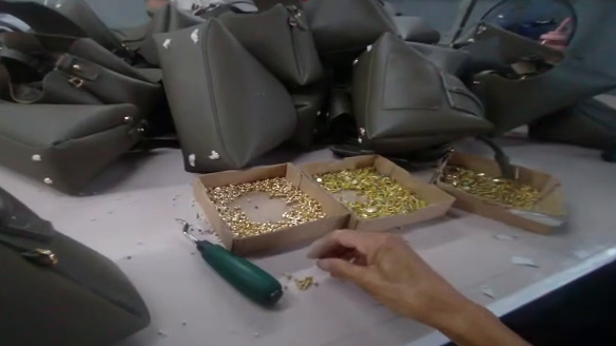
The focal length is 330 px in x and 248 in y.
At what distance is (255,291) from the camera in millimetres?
307

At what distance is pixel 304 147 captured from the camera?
0.622 metres

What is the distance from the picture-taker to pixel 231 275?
32.0 cm

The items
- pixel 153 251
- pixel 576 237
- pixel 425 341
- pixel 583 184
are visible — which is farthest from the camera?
pixel 583 184

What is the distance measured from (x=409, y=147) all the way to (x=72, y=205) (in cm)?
48.6

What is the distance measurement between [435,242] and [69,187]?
18.52 inches

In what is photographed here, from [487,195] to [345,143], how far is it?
0.811ft

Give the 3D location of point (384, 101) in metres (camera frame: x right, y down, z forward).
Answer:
(0.118, -0.151, 0.548)

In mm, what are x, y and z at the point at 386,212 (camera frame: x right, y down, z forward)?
(99, 68, 462)

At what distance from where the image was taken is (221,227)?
1.273 ft

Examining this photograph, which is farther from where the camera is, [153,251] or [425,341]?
[153,251]

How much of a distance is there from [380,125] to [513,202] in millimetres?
246

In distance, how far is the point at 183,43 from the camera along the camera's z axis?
444mm

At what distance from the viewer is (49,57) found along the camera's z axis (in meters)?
0.487

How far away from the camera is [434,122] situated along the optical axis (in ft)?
1.728

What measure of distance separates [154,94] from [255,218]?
0.343 meters

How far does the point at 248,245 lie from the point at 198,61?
335 millimetres

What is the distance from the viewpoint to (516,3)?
64.02 inches

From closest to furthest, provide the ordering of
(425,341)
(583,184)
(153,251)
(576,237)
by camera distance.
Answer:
(425,341)
(153,251)
(576,237)
(583,184)

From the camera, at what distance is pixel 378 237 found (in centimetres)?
30.0

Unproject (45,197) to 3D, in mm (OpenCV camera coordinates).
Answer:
(-337, 43, 387)

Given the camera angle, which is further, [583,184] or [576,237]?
[583,184]
